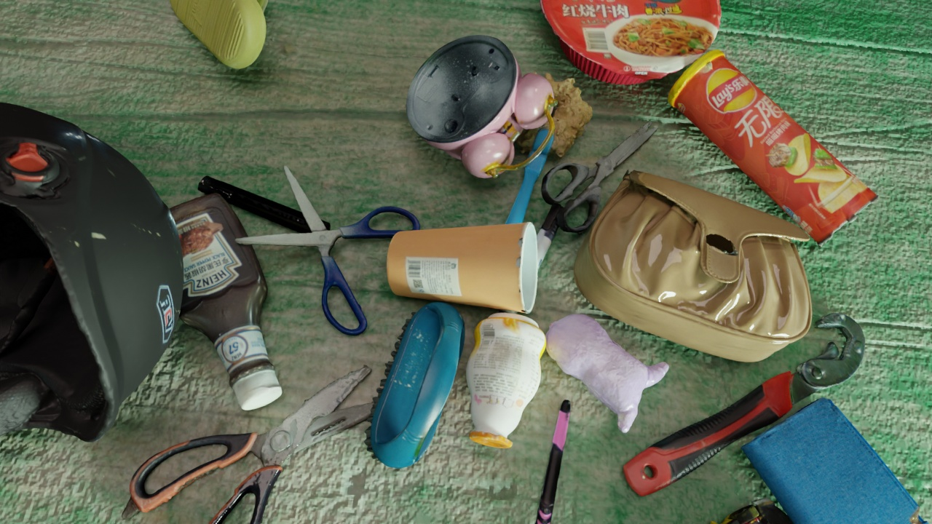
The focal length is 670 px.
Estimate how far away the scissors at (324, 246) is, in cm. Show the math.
Edge pixels: (236, 241), (361, 308)
Actual size across the line of sight ≈ 13.1 cm
Size in pixels = √((361 - 236)² + (308 - 241)²) = 142 px
Distance = focal length × actual size / size in pixels = 670 × 13.1 / 142 = 61.8 cm
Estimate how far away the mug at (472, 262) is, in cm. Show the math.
Edge pixels: (386, 267), (539, 267)
Actual size across the line of sight ≈ 13.4 cm
Size in pixels = 539 - 386 = 153 px
Distance = focal length × actual size / size in pixels = 670 × 13.4 / 153 = 58.7 cm
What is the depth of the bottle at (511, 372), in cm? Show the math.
Edge pixels: (512, 313), (492, 447)
Actual size across the line of sight ≈ 11.4 cm
Size in pixels = √((512 - 492)² + (447 - 313)²) = 135 px
Distance = focal length × actual size / size in pixels = 670 × 11.4 / 135 = 56.6 cm
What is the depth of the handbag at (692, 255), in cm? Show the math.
Edge pixels: (589, 231), (813, 314)
Actual size across the line of sight ≈ 21.5 cm
Size in pixels = √((813 - 589)² + (314 - 231)²) = 239 px
Distance = focal length × actual size / size in pixels = 670 × 21.5 / 239 = 60.3 cm
